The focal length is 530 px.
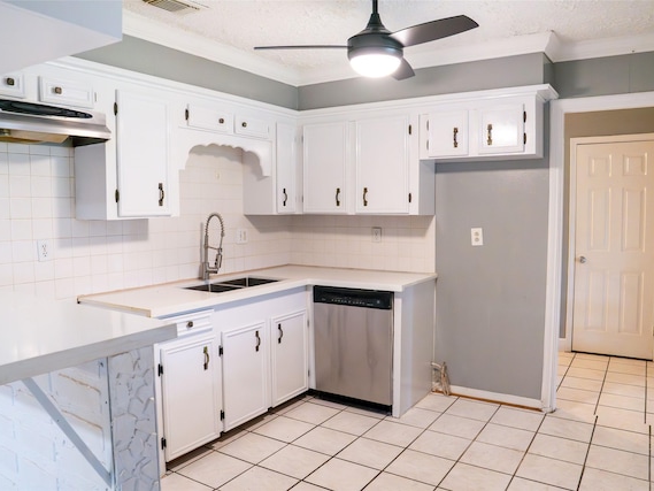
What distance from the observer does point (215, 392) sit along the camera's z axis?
315 centimetres

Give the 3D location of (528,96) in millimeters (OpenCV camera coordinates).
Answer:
(1305, -969, 3456)

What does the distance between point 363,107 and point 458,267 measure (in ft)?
4.61

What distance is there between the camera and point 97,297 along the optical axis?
9.97ft

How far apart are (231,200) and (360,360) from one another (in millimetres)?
1562

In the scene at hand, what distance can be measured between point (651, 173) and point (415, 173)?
255cm

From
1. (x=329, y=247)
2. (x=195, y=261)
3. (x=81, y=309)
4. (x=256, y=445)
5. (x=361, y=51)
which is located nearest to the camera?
(x=81, y=309)

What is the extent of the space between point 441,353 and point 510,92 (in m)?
1.98

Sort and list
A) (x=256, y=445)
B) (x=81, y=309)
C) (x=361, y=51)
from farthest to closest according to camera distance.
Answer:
1. (x=256, y=445)
2. (x=361, y=51)
3. (x=81, y=309)

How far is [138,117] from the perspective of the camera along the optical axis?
301 cm

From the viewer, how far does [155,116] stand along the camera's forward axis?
311cm

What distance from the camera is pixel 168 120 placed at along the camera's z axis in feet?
10.5

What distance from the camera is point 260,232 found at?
443 cm

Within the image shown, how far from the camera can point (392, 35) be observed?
8.37ft

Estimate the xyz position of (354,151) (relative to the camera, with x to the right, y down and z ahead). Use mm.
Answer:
(210, -717, 4048)

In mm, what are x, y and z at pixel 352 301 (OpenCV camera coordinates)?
(177, 396, 3735)

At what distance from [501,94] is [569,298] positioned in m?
2.67

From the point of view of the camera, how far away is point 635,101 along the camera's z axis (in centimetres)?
349

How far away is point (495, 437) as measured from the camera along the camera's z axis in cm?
334

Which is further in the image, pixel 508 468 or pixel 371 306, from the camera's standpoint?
pixel 371 306

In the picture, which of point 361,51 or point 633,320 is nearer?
point 361,51

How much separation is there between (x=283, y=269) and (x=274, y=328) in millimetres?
886

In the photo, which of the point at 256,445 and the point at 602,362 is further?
the point at 602,362
